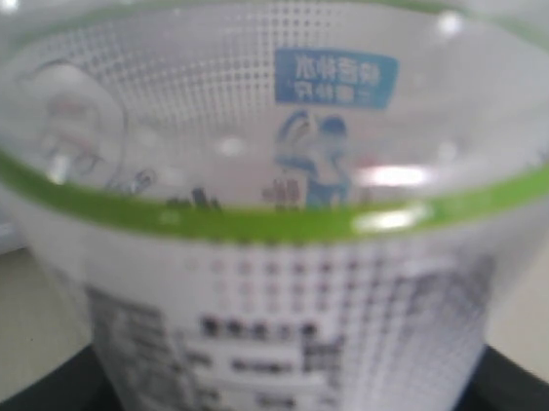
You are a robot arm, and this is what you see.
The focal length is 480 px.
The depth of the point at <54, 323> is 0.179 m.
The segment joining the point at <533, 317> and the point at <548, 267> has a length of 0.036 m.
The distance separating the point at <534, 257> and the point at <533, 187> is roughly 0.056 m.
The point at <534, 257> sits 0.254 m from the camera.
